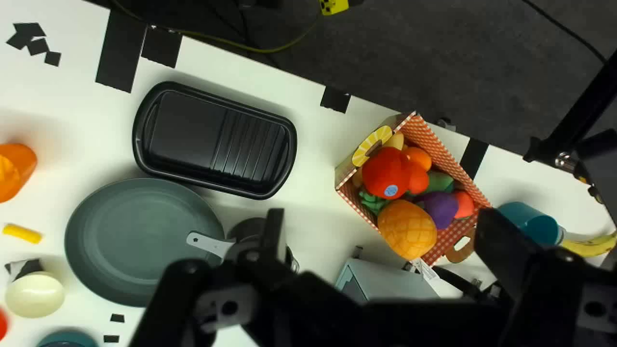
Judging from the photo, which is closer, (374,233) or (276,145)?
(276,145)

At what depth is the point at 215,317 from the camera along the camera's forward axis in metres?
0.112

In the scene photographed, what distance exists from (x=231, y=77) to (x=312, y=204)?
27.6 cm

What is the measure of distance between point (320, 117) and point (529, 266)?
1.746 ft

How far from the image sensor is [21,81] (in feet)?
1.662

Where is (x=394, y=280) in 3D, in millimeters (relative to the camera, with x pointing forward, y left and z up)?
(698, -166, -210)

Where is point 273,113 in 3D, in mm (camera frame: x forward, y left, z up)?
(592, 62, 101)

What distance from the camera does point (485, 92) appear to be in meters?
1.674

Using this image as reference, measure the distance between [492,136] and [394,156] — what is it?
4.748 ft

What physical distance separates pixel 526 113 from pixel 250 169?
166.3 centimetres

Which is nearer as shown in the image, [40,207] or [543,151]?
[40,207]

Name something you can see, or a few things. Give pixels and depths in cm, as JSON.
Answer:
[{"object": "large grey plate", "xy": [137, 240], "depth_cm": 62.8}, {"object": "small yellow stick", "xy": [22, 233], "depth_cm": 57.7}, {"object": "cream bowl", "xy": [34, 294], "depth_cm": 59.6}]

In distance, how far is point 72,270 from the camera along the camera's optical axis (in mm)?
584

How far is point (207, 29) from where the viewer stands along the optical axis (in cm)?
133.0

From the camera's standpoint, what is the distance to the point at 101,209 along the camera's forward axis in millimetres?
587

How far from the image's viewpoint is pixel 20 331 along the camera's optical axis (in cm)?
64.3

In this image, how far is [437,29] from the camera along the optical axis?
1523mm

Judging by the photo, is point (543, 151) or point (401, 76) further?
point (401, 76)
